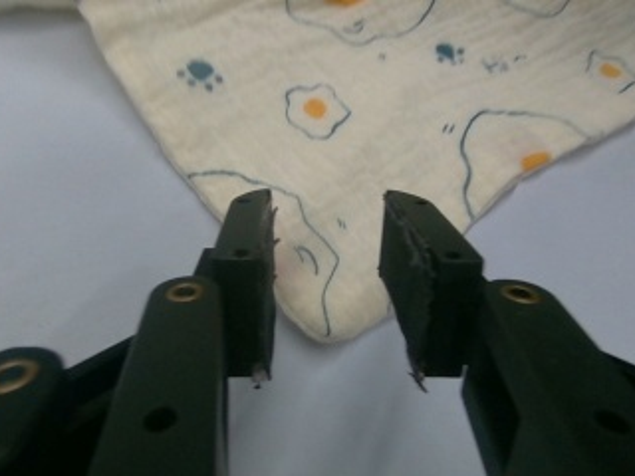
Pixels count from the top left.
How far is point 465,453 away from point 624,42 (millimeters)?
It's about 254 mm.
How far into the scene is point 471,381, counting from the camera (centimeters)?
I'd estimate 8.0 cm.
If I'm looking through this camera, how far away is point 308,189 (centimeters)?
It's roughly 16.4 cm from the lens.
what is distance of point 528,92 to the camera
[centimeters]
22.1 cm from the camera.
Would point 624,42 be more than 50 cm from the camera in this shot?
no
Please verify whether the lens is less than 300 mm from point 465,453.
yes
